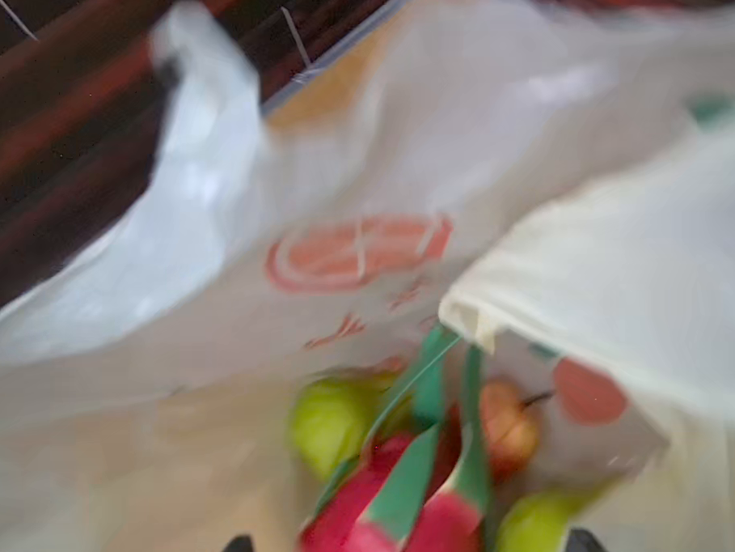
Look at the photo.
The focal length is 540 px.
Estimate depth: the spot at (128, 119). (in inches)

23.4 in

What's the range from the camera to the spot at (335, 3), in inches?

26.1 in

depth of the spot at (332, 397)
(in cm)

32.8 cm

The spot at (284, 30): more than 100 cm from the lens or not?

no

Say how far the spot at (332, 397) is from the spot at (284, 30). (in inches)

18.4 in

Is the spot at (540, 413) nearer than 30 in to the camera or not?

yes

